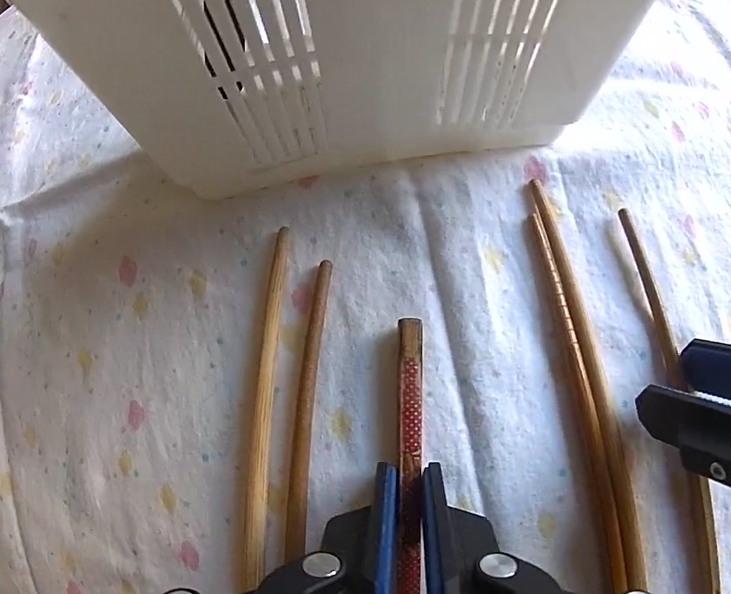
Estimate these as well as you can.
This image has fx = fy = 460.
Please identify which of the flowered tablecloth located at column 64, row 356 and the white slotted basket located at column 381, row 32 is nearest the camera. white slotted basket
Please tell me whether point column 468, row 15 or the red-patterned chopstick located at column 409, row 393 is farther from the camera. red-patterned chopstick located at column 409, row 393
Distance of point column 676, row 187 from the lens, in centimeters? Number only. 14.4
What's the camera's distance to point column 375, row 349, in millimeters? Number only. 135
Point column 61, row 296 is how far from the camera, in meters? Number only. 0.150
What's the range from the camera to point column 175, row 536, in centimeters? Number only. 12.4
